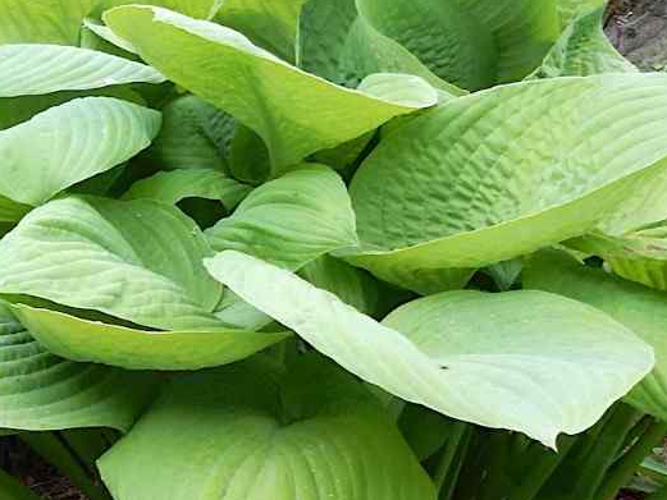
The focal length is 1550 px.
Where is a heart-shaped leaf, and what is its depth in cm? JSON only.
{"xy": [460, 351], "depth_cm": 101.9}
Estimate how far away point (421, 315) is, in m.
1.065
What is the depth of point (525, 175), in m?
1.122
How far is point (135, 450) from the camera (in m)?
1.036
